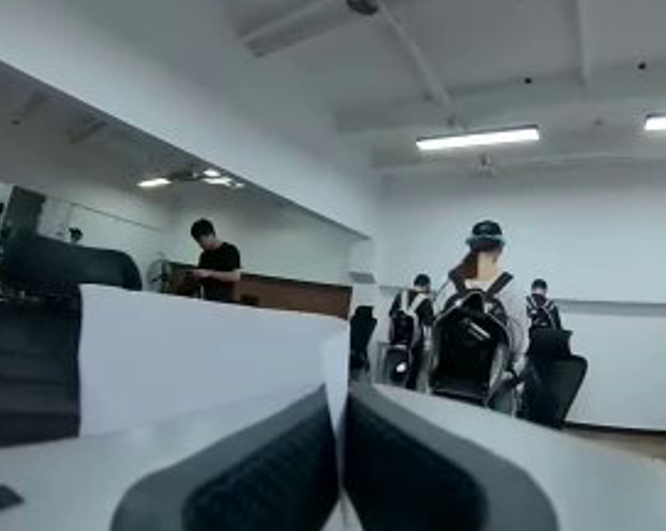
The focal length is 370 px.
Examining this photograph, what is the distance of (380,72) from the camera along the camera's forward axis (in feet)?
11.242

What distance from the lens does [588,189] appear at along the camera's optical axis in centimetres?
375.8

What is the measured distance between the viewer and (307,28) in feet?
9.296

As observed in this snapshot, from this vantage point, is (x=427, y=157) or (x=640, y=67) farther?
(x=427, y=157)

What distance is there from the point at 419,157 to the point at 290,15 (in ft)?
8.773

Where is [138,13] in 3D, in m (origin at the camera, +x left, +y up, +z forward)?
(1.563, 1.916, 2.304)

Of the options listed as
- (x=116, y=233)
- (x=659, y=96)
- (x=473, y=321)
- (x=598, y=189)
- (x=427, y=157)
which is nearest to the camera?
(x=473, y=321)

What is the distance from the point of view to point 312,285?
594.1cm

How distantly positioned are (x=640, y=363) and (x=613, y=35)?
334.9 centimetres

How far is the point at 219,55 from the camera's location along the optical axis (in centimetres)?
296.4

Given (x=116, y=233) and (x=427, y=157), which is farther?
(x=116, y=233)

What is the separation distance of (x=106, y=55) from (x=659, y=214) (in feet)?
18.118

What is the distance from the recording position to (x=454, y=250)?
4703 millimetres

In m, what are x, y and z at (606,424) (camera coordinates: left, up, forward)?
(-2.955, -1.858, 3.447)

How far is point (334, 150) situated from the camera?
4454mm

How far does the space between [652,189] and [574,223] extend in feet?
3.298

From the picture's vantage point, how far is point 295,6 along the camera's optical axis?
2.761 metres

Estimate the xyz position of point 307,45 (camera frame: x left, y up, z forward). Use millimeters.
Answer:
(269, 2149, 3225)

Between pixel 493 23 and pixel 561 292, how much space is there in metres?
3.028

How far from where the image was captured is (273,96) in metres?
3.565

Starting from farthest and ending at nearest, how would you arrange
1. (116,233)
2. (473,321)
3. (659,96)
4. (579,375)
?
(116,233), (659,96), (579,375), (473,321)

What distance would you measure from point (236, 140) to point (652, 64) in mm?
3907
